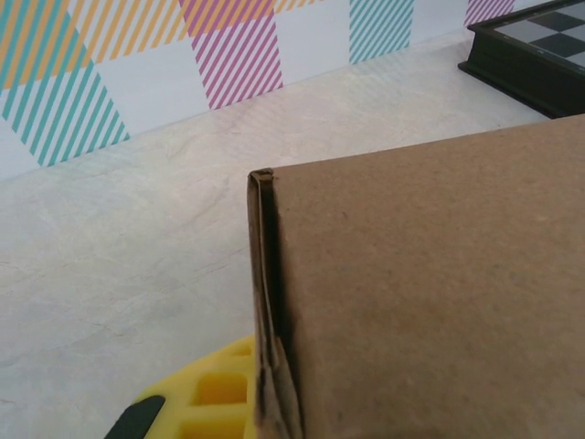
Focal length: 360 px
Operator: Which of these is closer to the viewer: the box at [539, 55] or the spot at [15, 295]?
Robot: the spot at [15, 295]
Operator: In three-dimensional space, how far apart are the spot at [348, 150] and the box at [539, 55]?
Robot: Around 7.5 inches.
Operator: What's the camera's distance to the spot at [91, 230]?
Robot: 11.2 inches.
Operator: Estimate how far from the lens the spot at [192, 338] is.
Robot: It's about 8.4 inches away.
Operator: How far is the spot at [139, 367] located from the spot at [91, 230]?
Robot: About 5.2 inches, straight-line.
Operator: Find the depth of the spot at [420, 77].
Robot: Approximately 15.4 inches.
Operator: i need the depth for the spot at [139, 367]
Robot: I'd estimate 8.0 inches.
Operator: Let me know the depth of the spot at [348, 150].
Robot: I'd estimate 12.5 inches.
